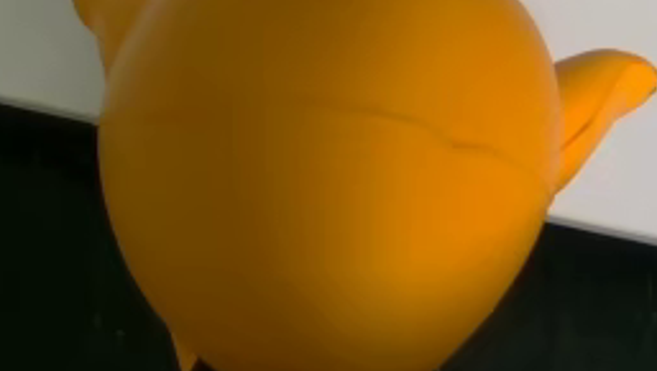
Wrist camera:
How far from the camera would you say the orange toy at <328, 193> is? Answer in inches. Answer in a sentence.
=> The distance between the lens and the orange toy at <328, 193> is 2.9 inches.
Which has more distance from the camera: the spot at pixel <106, 351> or the spot at pixel <630, 188>? Answer in a sentence.
=> Between the spot at pixel <630, 188> and the spot at pixel <106, 351>, the more distant from the lens is the spot at pixel <106, 351>.
Checking: how far is the spot at pixel <216, 305> from my camera right now? Answer in inches. Answer in a sentence.
=> Relative to the camera, the spot at pixel <216, 305> sits at a depth of 3.1 inches.
What is the depth separation between the spot at pixel <203, 188> and the spot at pixel <83, 254>, the farther of the two? Answer in inches. Answer in a sentence.
=> In this image, the spot at pixel <83, 254> is behind the spot at pixel <203, 188> by roughly 9.0 inches.
I want to know how far the spot at pixel <11, 75> is from the camera. Answer in inches. Answer in a sentence.
=> The spot at pixel <11, 75> has a depth from the camera of 8.7 inches.
Estimate the camera's range to the spot at pixel <423, 292>. Answer in inches. Answer in a sentence.
=> The image puts the spot at pixel <423, 292> at a depth of 3.0 inches.
